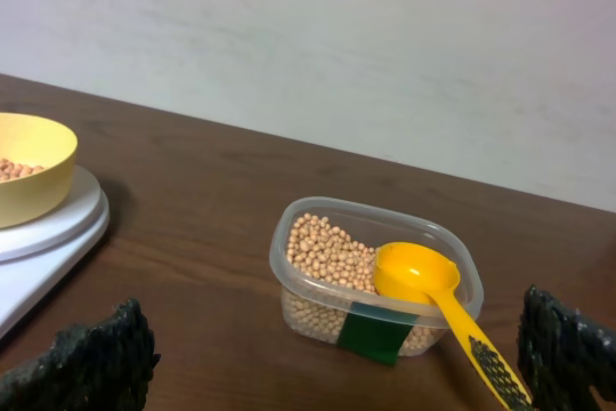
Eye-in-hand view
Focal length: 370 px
Relative to my fingertips, how far to the side is the scale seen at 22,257? Answer in a sentence. -> Seen from the wrist camera, the scale is offset from the fingertips by 8.8 in to the left.
How far sideways must you move the gripper to be aligned with the yellow scoop? Answer in a sentence. -> Measured left/right from the fingertips, the yellow scoop sits 2.7 in to the right.
In 3D, how far are the fingertips from the bowl seen at 31,140? Answer in a sentence. -> Measured from the fingertips, the bowl seen at 31,140 is 13.7 in away.
Quick check: fingertips to the yellow scoop, along the approach axis, how far? Answer in a sentence. -> Only counting the approach direction, the yellow scoop is forward of the fingertip plane by 6.6 in.
